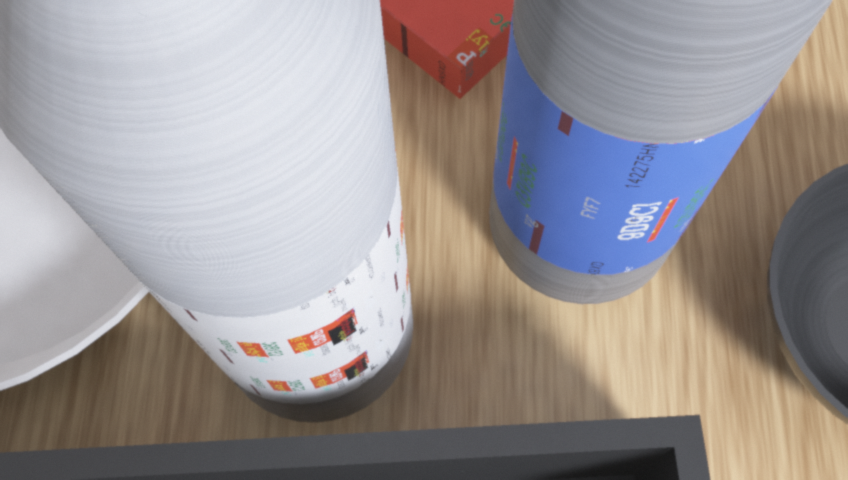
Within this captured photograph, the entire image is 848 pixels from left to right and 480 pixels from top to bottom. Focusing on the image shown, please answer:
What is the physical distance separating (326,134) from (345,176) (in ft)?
0.077

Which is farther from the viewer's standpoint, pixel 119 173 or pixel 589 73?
pixel 589 73

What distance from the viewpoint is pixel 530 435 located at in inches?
12.49

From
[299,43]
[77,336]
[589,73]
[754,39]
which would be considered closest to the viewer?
[299,43]

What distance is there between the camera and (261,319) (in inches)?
10.03

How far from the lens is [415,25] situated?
0.439m

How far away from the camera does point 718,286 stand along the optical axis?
16.36 inches

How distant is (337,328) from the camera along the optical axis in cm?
28.6

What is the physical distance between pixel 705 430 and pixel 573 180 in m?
0.151

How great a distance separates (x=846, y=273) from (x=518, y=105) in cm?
20.4

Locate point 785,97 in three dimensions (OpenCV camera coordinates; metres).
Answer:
(0.182, -0.072, 0.453)

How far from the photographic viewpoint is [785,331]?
1.172 feet

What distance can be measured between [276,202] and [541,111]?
120 mm

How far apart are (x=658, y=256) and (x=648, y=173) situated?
0.096m

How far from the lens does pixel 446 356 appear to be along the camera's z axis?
0.405m

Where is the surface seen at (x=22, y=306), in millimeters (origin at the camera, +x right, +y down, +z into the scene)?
(-185, 31, 414)

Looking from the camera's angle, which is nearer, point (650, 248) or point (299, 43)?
point (299, 43)

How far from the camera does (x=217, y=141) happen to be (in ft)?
0.568

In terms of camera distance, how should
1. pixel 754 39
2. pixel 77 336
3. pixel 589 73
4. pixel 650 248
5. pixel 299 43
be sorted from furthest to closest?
pixel 77 336 → pixel 650 248 → pixel 589 73 → pixel 754 39 → pixel 299 43

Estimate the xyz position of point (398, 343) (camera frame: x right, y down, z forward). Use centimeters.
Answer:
(-1.0, 4.2, 36.6)

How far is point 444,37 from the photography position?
1.431ft

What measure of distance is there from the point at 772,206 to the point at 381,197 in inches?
10.16
